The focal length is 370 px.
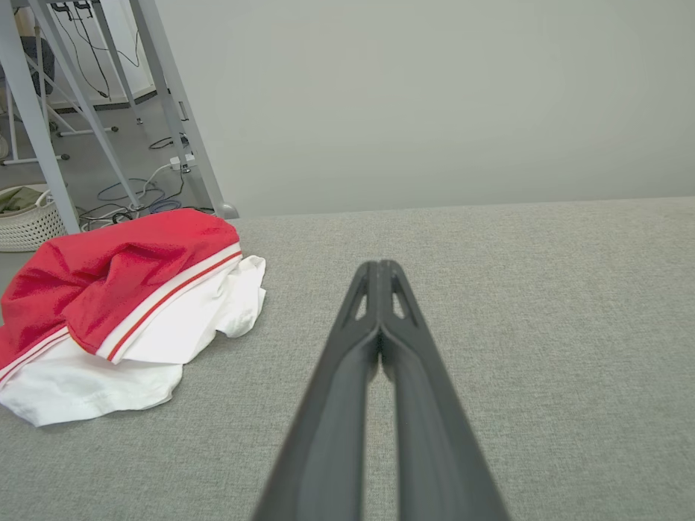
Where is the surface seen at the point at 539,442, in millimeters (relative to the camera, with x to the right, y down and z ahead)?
(116, 110, 214)

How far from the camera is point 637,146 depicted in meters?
0.563

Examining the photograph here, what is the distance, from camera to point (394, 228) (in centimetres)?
41.9

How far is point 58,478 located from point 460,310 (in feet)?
1.000

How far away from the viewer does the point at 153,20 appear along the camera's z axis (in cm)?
56.6

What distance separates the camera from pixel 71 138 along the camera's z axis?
2.180 m

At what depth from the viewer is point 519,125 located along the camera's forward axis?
0.576 metres

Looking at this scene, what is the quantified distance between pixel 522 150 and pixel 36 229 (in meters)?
1.375

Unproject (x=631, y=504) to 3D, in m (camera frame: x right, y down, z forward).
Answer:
(0.152, 0.132, 0.184)

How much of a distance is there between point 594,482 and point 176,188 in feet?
5.142

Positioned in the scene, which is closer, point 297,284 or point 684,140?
point 297,284

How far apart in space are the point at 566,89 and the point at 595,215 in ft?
0.822

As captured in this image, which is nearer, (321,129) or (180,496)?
(180,496)

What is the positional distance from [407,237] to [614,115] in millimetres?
438

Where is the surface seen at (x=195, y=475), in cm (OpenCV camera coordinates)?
(-9.4, 13.3, 22.9)

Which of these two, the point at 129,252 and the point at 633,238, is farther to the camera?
the point at 633,238

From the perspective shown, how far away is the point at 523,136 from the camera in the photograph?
58.6cm

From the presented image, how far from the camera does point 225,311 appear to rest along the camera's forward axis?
30.3 cm

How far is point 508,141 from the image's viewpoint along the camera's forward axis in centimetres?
59.6

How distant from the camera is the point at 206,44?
577 millimetres

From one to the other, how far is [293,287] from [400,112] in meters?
0.393

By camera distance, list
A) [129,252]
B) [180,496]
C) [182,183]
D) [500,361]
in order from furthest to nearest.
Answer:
[182,183] > [129,252] > [500,361] > [180,496]

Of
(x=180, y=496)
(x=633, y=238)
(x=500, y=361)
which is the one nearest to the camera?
(x=180, y=496)
